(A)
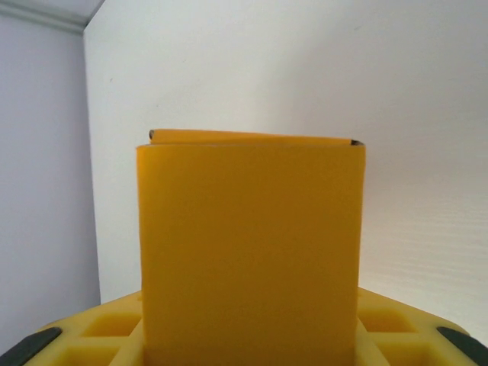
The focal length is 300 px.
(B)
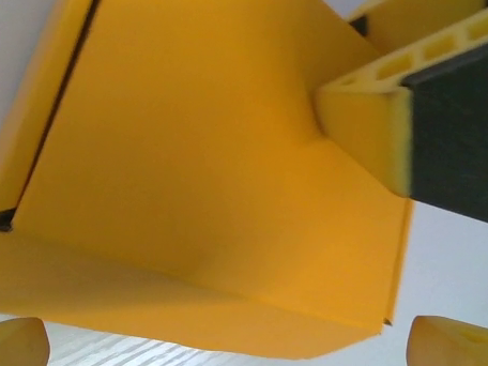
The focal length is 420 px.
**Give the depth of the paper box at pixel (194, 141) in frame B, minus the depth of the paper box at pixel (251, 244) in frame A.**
5.8 cm.

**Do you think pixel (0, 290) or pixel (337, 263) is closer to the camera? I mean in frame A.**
Pixel (337, 263).

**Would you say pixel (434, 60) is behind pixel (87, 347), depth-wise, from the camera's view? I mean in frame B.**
Nope.

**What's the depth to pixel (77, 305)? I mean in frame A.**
64.7 cm.

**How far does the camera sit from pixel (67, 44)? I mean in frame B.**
9.7 cm.

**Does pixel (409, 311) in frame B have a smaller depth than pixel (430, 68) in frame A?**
Nope.

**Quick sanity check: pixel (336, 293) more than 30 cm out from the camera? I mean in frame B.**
Nope.

